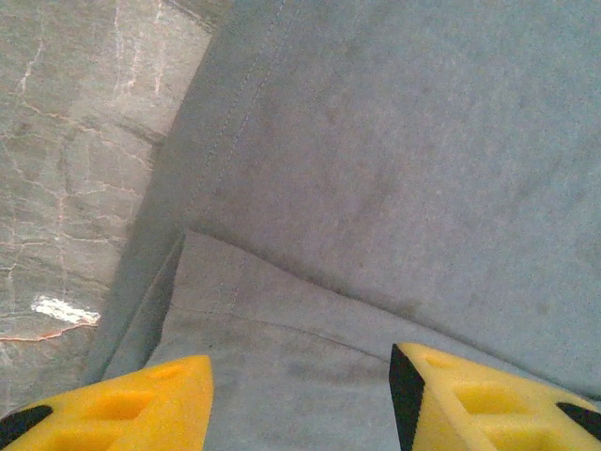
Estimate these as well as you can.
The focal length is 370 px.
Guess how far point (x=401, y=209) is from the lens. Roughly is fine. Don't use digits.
one hundred fifty-six millimetres
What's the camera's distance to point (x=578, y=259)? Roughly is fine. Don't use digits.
one hundred eighty-six millimetres
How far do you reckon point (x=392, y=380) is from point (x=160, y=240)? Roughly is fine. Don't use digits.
ninety-one millimetres
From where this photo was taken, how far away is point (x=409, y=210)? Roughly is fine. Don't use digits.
one hundred fifty-seven millimetres
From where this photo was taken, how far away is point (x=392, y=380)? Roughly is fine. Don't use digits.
ninety millimetres
